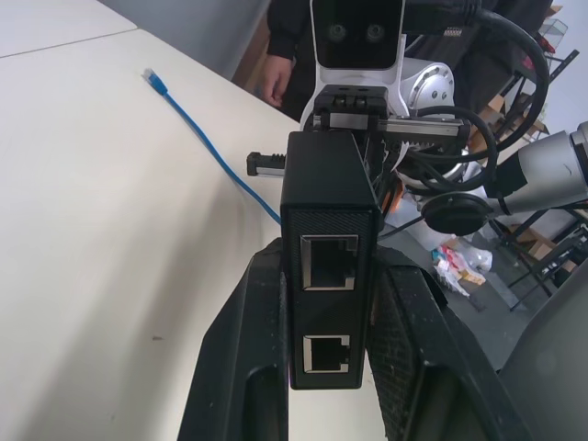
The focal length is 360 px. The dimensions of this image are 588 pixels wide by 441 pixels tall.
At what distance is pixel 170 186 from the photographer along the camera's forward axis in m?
0.30

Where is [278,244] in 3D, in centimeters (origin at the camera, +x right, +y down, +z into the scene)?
(-0.4, 0.6, 9.2)

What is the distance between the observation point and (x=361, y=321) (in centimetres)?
8.4

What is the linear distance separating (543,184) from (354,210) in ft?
0.96

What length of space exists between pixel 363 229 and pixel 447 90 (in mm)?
265

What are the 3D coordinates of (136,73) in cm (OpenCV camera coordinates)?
(-18.8, -17.8, 42.7)

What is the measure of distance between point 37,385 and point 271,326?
0.15 meters

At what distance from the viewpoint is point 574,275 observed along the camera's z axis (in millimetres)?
309

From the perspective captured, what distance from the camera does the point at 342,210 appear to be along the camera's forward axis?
75mm

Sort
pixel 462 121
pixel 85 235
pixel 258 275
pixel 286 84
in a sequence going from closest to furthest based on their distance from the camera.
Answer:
pixel 258 275, pixel 462 121, pixel 85 235, pixel 286 84

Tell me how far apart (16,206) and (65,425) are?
0.13m

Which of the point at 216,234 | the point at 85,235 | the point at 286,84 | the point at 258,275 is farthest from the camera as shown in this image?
the point at 286,84

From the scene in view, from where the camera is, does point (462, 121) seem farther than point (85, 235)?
No

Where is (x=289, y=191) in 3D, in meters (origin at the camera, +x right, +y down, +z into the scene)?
(-0.001, -0.007, 0.080)

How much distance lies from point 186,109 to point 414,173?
0.28 metres

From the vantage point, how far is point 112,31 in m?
0.48

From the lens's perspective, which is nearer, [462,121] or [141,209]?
[462,121]

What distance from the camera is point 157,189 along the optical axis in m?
0.29

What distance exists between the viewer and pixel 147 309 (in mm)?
212

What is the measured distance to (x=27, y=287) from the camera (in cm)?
18.2

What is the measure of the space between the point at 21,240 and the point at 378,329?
0.21 m

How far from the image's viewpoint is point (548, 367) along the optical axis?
0.871ft
